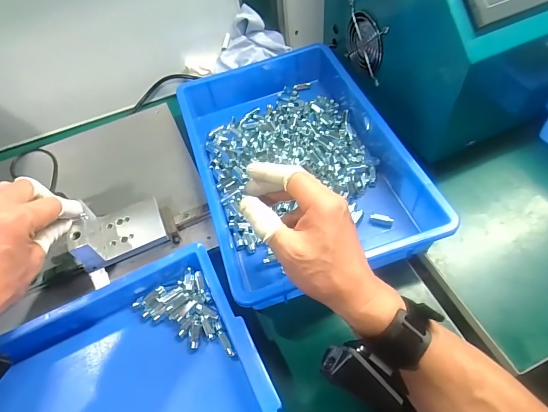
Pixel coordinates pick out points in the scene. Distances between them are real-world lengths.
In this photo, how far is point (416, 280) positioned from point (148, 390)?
305mm

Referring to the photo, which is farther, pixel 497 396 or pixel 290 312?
pixel 290 312

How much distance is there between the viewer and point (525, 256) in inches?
15.77

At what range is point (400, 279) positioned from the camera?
16.08 inches

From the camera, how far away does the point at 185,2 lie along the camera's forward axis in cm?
55.6

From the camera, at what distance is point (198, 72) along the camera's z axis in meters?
0.594

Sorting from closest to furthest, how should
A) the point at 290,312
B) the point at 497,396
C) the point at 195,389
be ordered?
the point at 497,396 → the point at 195,389 → the point at 290,312

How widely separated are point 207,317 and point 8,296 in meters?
0.178

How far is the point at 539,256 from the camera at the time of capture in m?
0.400

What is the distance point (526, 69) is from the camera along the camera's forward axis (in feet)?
1.698

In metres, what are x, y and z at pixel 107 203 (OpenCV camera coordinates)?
(-0.220, -0.003, 0.476)

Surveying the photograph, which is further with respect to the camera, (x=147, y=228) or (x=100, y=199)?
(x=100, y=199)

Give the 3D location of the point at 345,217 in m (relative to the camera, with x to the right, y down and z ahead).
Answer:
(0.060, 0.009, 0.298)

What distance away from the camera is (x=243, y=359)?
0.334 meters

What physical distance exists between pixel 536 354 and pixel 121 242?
432mm

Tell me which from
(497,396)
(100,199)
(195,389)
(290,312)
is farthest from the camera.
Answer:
(100,199)

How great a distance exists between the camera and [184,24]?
0.572 meters

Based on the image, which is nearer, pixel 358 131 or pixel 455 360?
pixel 455 360

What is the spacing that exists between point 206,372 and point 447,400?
8.73 inches

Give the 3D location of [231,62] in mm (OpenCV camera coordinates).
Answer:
(-69, -232, 579)

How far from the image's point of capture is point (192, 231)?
0.435 metres

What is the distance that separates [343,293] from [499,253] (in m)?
0.239

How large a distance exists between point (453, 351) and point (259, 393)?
16.6cm
